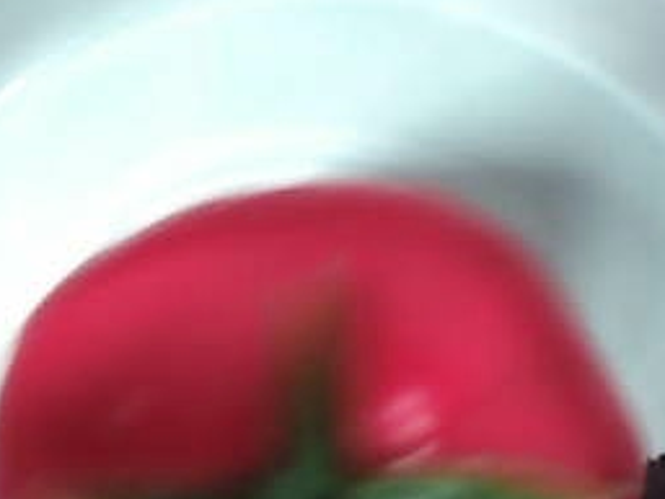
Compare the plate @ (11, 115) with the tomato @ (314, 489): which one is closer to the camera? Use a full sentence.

Looking at the plate @ (11, 115) and the tomato @ (314, 489), what sits nearer the lens is the tomato.

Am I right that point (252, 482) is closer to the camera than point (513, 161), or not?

yes

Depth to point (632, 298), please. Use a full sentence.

The z-distance from the camera to point (632, 298) is 18.0 cm.

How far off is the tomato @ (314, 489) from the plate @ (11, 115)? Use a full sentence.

The segment joining the plate @ (11, 115) and the tomato @ (314, 489) has a length of 10.0 cm.

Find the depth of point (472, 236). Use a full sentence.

Point (472, 236) has a depth from the camera of 13.6 cm.

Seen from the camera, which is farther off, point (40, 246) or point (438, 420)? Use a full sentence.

Given point (40, 246) and point (438, 420), the farther one from the lens is point (40, 246).

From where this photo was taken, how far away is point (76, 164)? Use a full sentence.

Along the camera's viewing axis, point (76, 164) is 19.4 cm out.

